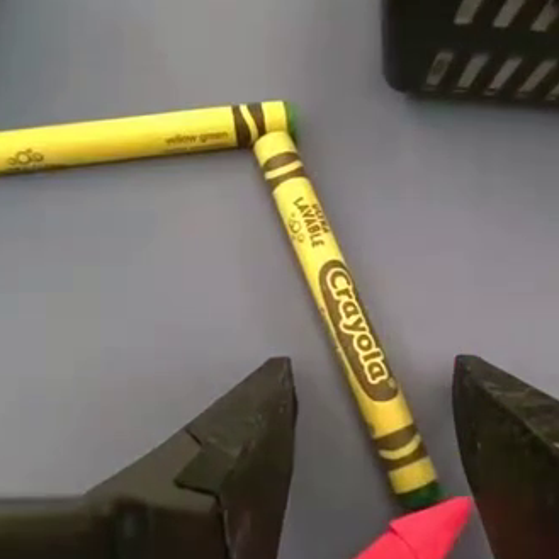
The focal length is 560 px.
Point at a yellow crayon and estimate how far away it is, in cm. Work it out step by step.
Pixel: (376, 391)
Edge pixels: (269, 135), (425, 507)
Span in the image = sqrt((425 - 269)^2 + (507 - 135)^2) = 403 px
Real span: about 7.9 cm
Distance from the camera = focal length * real span / span in the image = 560 * 7.9 / 403 = 11.0 cm
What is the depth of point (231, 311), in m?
0.111
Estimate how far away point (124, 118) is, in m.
0.121
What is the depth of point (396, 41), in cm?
10.8
